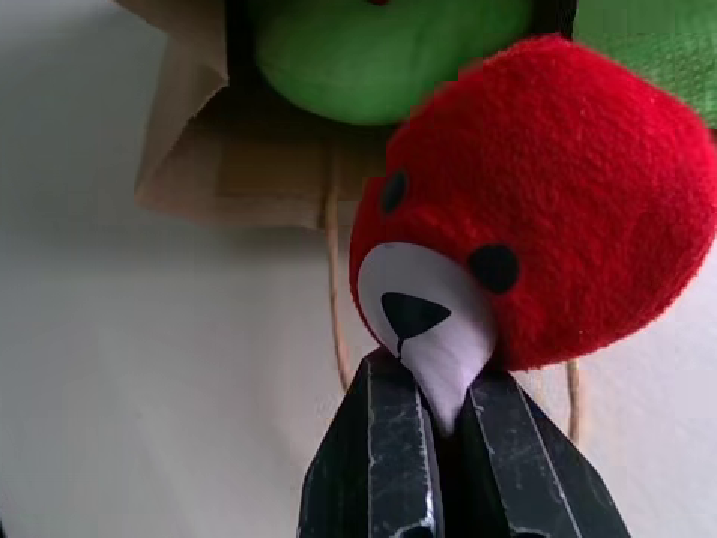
Query: How far off is the green toy @ (387, 27) from whoever took this picture in mm? A rough figure will do. Format: JSON
Result: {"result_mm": 174}
Query: Work out how far the surface at (433, 119) is from the camera's viewpoint. Use mm. A rough figure will do. Format: JSON
Result: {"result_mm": 75}
Query: how far past the surface at (415, 268) is the surface at (277, 361), depth-wise
Use mm. A rough figure will do. Format: JSON
Result: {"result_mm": 103}
